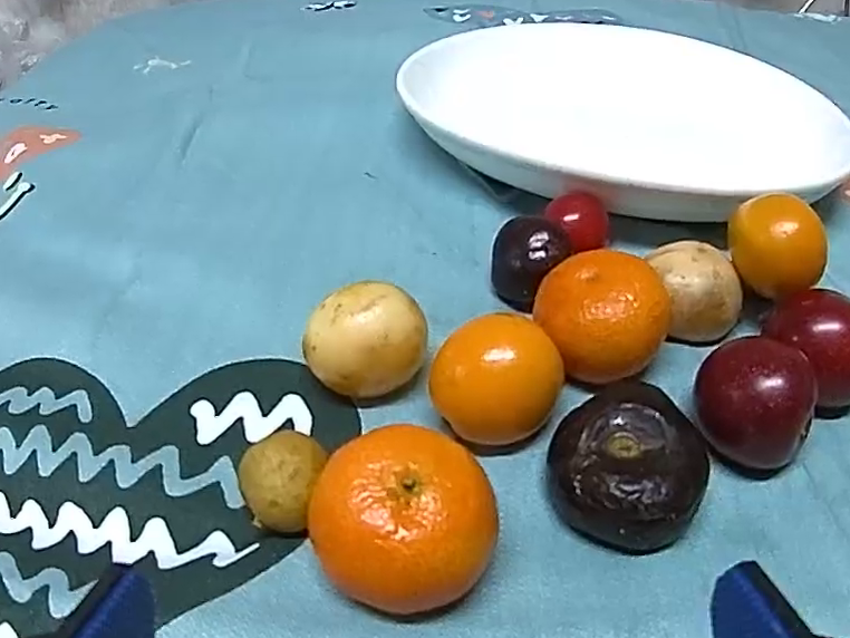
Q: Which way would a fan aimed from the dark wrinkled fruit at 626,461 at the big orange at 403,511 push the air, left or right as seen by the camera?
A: Left
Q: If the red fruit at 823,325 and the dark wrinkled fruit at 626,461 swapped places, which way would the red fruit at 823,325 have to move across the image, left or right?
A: Left
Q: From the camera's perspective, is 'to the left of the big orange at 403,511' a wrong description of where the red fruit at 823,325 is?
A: Yes
